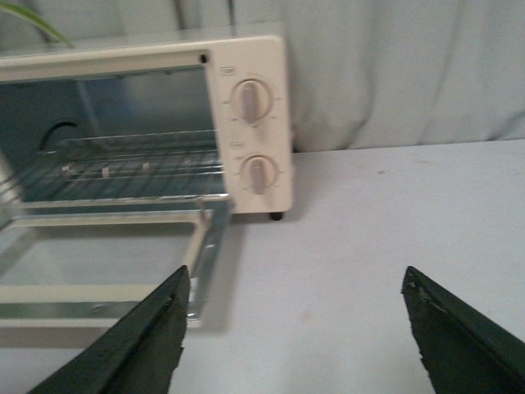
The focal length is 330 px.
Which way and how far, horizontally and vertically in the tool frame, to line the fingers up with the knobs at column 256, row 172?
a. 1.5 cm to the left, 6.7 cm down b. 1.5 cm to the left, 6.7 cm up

a.

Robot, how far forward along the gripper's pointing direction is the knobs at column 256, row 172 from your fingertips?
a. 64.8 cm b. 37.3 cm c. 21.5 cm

c.

